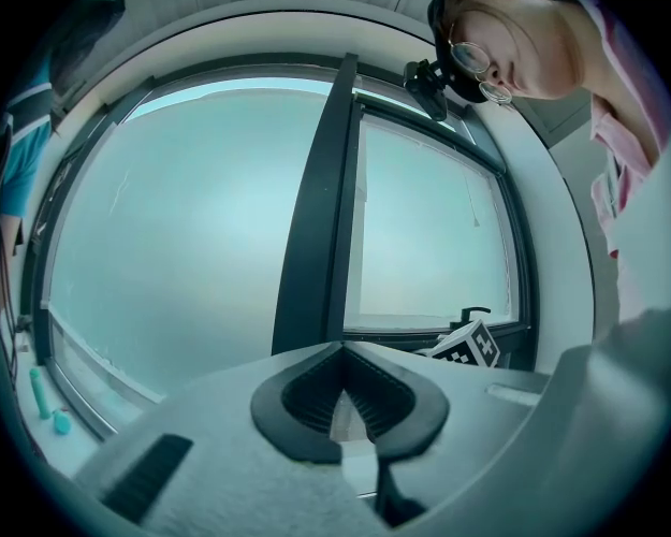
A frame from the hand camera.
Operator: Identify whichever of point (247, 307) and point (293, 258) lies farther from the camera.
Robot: Point (247, 307).
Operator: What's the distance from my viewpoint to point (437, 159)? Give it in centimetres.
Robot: 54.1 cm.
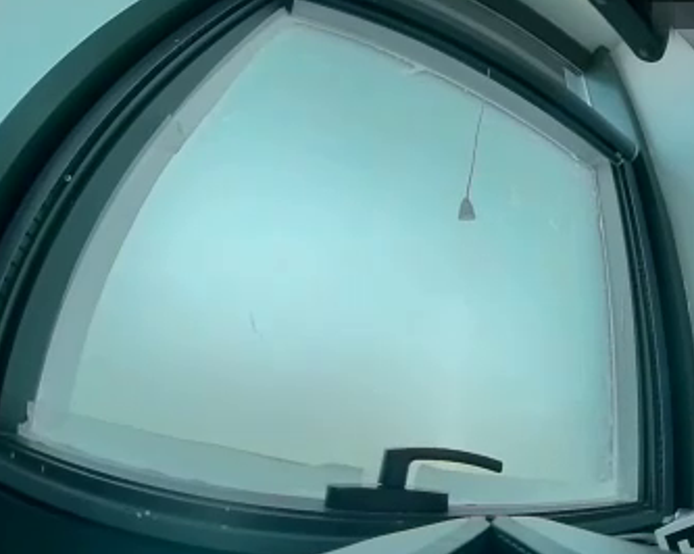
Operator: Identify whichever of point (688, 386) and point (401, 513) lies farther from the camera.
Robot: Point (688, 386).
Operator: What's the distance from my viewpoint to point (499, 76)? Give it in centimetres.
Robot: 52.7 cm.
